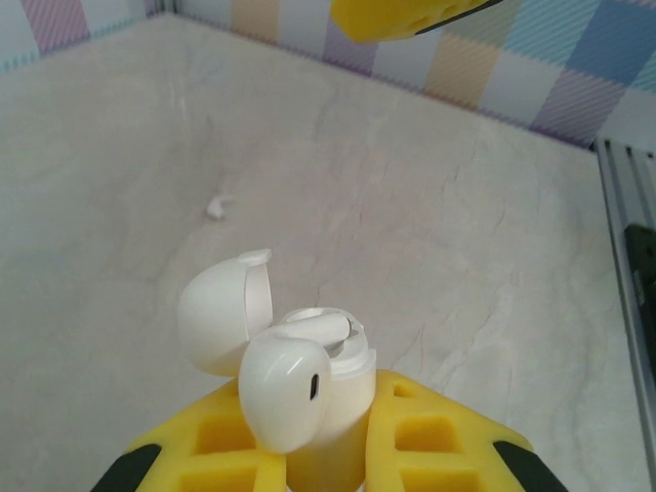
Query: Teleop here, how wide is the white earbud at (285, 363) so I can set the jaws?
Result: For the white earbud at (285, 363), the width is 0.6 inches.
Query: How far off is the lid at (223, 308) from whoever took this picture?
Result: The estimated depth of the lid at (223, 308) from the camera is 2.6 inches.
Query: The white earbud at (285, 363): how long?
Result: At its longest, the white earbud at (285, 363) measures roughly 0.9 inches.
Query: Range to the white earbud at (285, 363)?
Result: The distance from the camera to the white earbud at (285, 363) is 2.2 inches.
